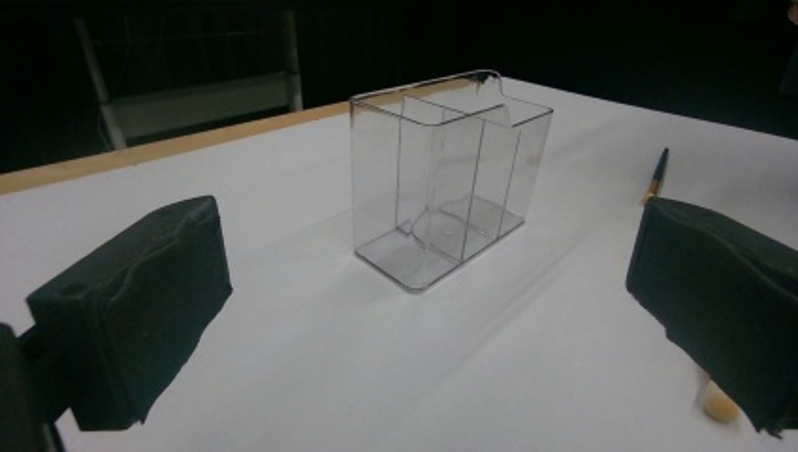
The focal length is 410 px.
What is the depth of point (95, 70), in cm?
138.1
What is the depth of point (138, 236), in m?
0.064
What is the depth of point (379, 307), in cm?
22.6
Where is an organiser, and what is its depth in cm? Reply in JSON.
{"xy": [450, 136], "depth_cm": 19.5}
